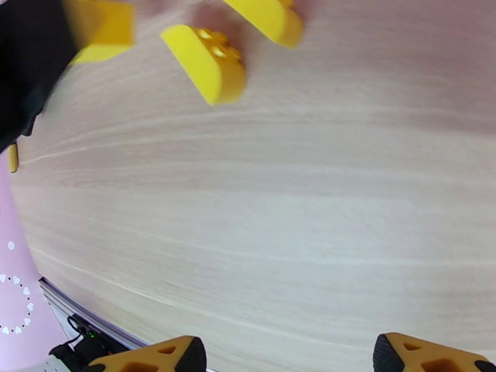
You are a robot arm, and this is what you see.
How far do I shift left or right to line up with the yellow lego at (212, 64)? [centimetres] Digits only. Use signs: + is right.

-4.3

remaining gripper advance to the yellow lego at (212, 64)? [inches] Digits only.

4.2

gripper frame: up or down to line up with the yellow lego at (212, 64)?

up

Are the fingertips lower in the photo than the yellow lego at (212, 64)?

yes

